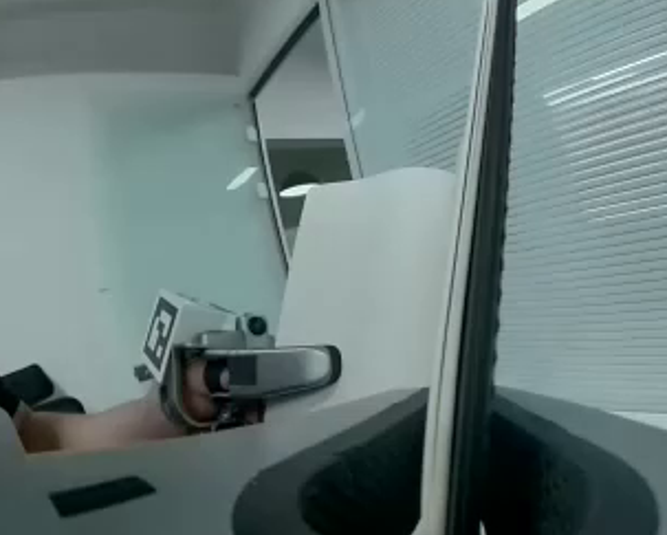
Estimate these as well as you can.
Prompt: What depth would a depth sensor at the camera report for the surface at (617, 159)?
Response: approximately 53.5 centimetres

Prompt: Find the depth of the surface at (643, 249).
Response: approximately 53.2 centimetres

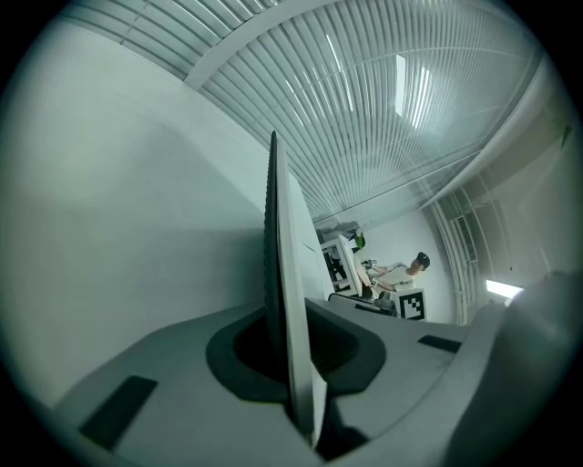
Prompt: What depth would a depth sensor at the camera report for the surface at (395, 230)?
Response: approximately 288.6 centimetres

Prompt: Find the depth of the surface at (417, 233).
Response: approximately 270.3 centimetres

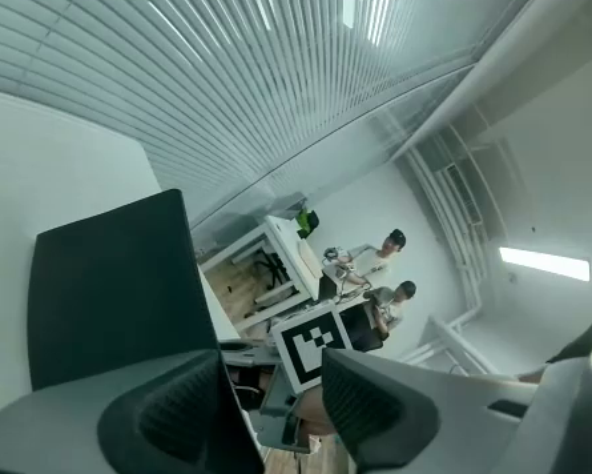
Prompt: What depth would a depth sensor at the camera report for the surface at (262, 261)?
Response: approximately 299.9 centimetres

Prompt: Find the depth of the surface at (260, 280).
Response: approximately 269.6 centimetres

